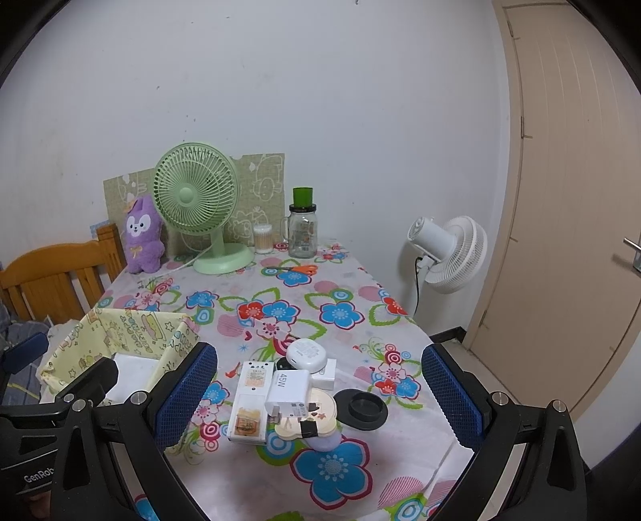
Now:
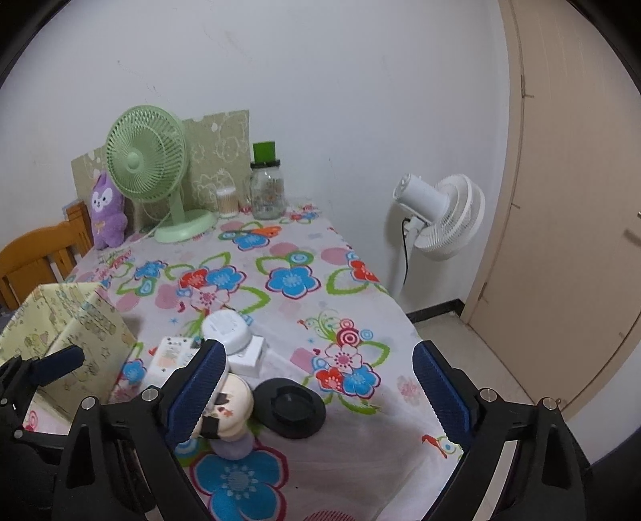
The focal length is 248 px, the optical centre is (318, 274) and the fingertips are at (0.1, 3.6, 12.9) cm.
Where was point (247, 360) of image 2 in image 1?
[328, 376]
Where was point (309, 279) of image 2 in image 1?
[354, 313]
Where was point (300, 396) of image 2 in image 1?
[368, 400]
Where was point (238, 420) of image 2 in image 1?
[330, 420]
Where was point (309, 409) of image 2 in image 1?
[377, 409]
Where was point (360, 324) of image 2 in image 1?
[400, 347]
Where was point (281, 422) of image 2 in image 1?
[359, 419]
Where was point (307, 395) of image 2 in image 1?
[376, 398]
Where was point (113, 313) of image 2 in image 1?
[196, 341]
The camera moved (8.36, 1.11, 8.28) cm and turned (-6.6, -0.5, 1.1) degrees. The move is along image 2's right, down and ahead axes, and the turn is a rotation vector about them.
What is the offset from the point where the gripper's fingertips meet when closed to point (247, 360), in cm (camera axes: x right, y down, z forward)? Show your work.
Same point in image 1: (328, 376)
Lens distortion: too large to triangulate
Estimated depth: about 21.9 cm
Right of the camera: about -6.8 cm
Down from the camera: about 8.2 cm
From the fingertips = (right, down, depth) - fingertips = (-6.8, 8.2, 21.9) - (0.1, 3.6, 12.9) = (-6.9, 4.6, 9.0) cm
Between the fingers? no
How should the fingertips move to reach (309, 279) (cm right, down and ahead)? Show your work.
Same point in image 1: (354, 313)
Lens distortion: small
Corrected for the turn = (354, 313) rotated by (6.6, 0.5, -1.1) degrees = (356, 283)
Parallax in x = 356 - 309 = 47 px
Pixels from centre = 356 - 318 = 38 px
Depth = (focal length * move right - pixels from centre * move ahead) / parallax = (248 * 8.36 - 38 * 8.28) / 47 = (2073.28 - 314.64) / 47 = 1758.64 / 47 = 37.4 cm
Right of the camera = (x - centre x) * depth / focal length = (309 - 318) * 37.4 / 248 = -1.4 cm
Down from the camera = (y - centre y) * depth / focal length = (279 - 274) * 37.4 / 248 = 0.8 cm
From the fingertips = (right, down, depth) - fingertips = (-1.4, 0.8, 37.4) - (0.1, 3.6, 12.9) = (-1.5, -2.8, 24.5) cm
Between the fingers? no
